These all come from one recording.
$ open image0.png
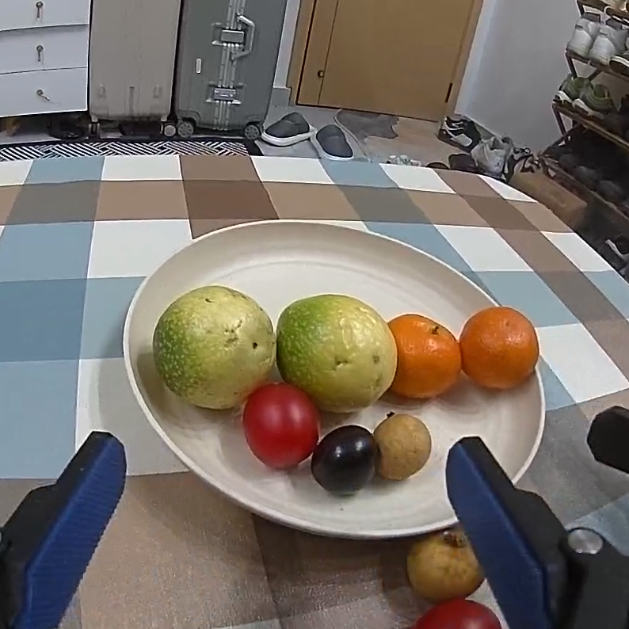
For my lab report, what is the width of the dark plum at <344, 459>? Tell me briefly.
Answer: 3.1 centimetres wide.
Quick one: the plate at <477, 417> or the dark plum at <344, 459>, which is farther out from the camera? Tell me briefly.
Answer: The plate.
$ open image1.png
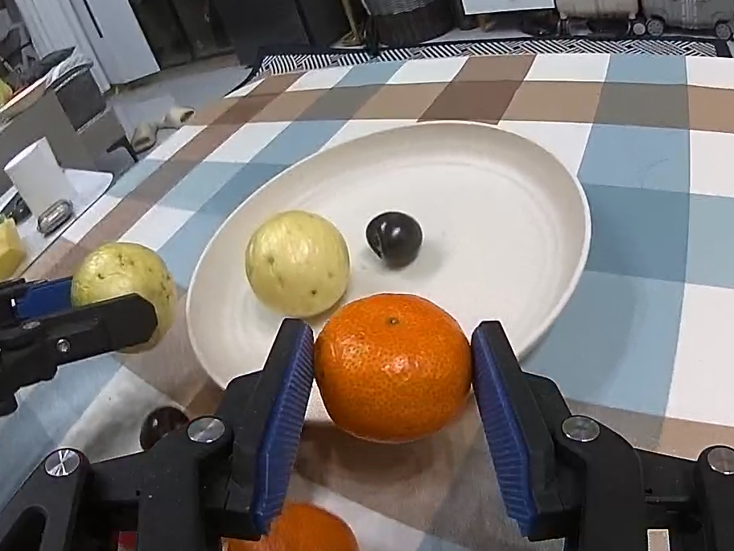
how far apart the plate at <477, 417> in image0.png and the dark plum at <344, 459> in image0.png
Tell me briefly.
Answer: About 10.2 centimetres apart.
